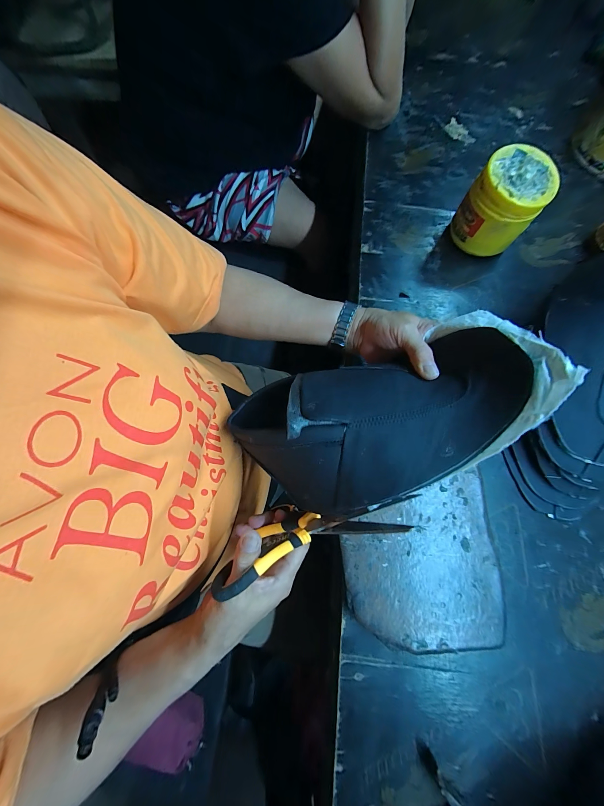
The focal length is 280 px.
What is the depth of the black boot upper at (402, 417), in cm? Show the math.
Opposite edges: (264, 467), (570, 360)
Real size ~ 26.9 cm
Size in pixels = sqrt((570 - 264)**2 + (467 - 360)**2) = 324 px
Distance = focal length * real size / size in pixels = 280 * 26.9 / 324 = 23.2 cm
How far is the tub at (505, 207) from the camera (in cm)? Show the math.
Opposite edges: (540, 149), (470, 255)
Real size ~ 17.3 cm
Size in pixels = sqrt((540 - 470)**2 + (255 - 149)**2) = 127 px
Distance = focal length * real size / size in pixels = 280 * 17.3 / 127 = 38.1 cm
